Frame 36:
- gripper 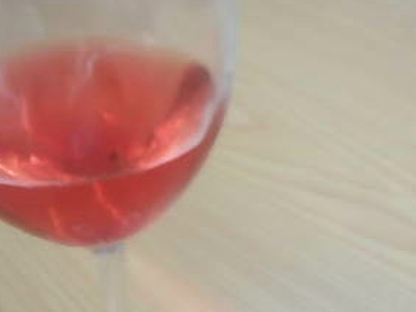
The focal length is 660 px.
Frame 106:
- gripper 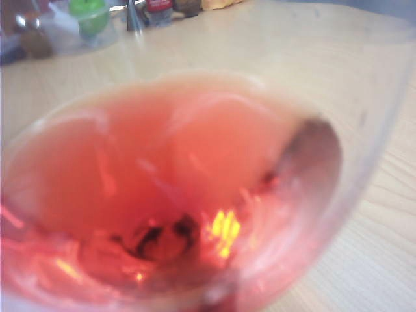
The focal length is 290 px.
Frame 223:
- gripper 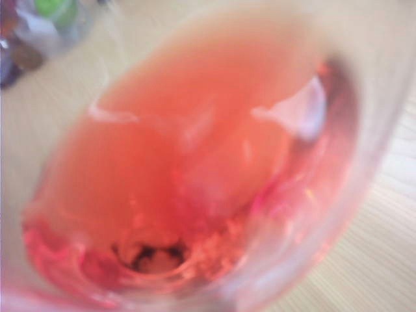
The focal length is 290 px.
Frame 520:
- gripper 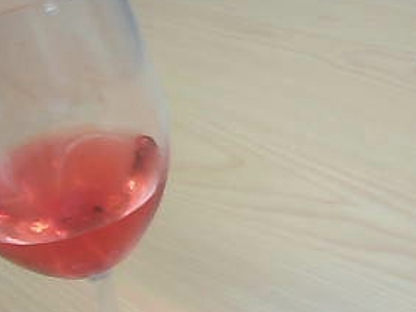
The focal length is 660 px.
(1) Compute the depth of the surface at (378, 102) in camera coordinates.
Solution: 20.4 inches
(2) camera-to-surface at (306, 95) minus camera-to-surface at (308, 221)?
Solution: 5.3 inches
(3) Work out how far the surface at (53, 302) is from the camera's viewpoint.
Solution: 14.9 inches
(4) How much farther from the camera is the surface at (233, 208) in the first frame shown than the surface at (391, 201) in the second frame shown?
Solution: 5.3 inches
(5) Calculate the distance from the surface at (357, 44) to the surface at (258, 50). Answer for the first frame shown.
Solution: 3.0 inches
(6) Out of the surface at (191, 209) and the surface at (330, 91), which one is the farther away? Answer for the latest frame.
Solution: the surface at (330, 91)
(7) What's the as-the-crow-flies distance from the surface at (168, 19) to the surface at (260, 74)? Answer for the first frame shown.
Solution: 4.1 inches
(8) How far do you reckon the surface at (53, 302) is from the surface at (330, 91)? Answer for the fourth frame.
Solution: 11.2 inches
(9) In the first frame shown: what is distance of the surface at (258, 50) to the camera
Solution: 20.0 inches
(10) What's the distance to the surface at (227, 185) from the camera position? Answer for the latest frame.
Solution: 17.8 inches
